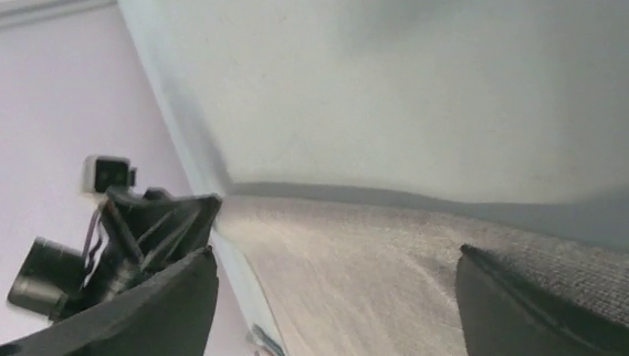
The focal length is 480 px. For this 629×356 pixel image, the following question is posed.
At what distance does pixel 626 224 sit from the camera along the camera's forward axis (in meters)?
0.09

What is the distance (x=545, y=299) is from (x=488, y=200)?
0.116 ft

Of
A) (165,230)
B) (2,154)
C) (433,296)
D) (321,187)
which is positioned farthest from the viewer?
(2,154)

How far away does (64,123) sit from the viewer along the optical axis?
87.2 cm

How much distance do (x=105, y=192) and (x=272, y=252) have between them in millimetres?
238

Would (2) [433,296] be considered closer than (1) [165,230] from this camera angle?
Yes

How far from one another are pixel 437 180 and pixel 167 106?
25.72 inches

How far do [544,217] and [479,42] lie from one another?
0.04 meters

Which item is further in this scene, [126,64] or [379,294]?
[126,64]

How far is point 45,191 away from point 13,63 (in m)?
0.22

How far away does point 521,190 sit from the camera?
11.4 centimetres

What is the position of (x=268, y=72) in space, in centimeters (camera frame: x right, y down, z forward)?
(-2.4, -5.6, 25.9)

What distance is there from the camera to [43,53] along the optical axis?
86.1cm

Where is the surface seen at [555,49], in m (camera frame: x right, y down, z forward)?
(0.048, -0.026, 0.093)

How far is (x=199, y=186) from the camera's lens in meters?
0.74

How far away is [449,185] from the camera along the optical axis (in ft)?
0.46

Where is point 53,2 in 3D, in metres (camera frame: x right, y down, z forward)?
(-0.443, -0.297, 0.847)

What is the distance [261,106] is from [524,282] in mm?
210

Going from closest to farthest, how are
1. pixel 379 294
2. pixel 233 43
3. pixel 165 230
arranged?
pixel 379 294 → pixel 233 43 → pixel 165 230

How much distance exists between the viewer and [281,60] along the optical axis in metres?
0.23

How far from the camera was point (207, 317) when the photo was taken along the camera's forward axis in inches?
5.33

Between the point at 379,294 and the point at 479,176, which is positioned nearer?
the point at 479,176

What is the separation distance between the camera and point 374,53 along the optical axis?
0.15 metres
